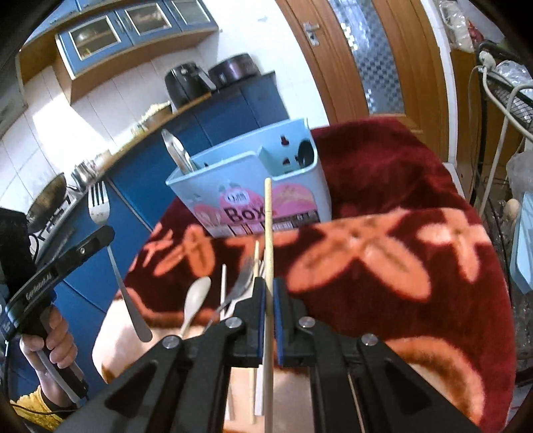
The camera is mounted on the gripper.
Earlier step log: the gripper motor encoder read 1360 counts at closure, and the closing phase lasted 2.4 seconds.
- Next, the distance between the wooden chopstick at (268, 213) and the pale spoon at (196, 300). Reply in plain English.
- Measured point to point, the wooden chopstick at (268, 213) and the pale spoon at (196, 300) are 5.6 inches apart.
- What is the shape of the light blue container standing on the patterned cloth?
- It is a rectangular, box-like container with an open top.
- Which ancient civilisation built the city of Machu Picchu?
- The Inca civilisation.
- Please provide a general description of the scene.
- The photograph shows a kitchen with blue cabinets, white wall tiles and a wooden door. A table covered with a dark red and peach patterned cloth holds a light blue container and several utensils. Black gripper parts extend into view, and a hand is visible at the left.
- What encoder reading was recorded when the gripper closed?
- The recorded encoder reading was 1360 counts.
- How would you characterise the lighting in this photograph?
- Bright and fairly even indoor lighting.
